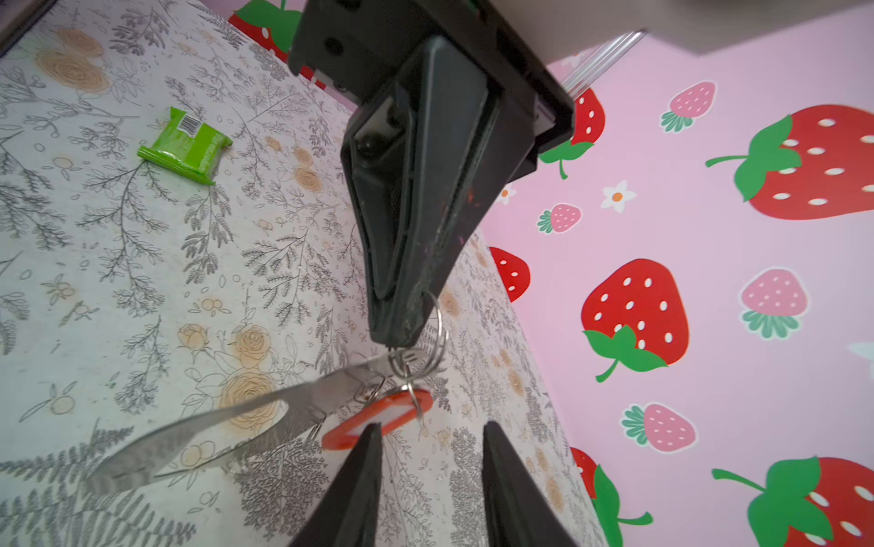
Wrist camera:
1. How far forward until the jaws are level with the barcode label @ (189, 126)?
25.3 centimeters
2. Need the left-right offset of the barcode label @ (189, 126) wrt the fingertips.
22.4 centimeters to the left
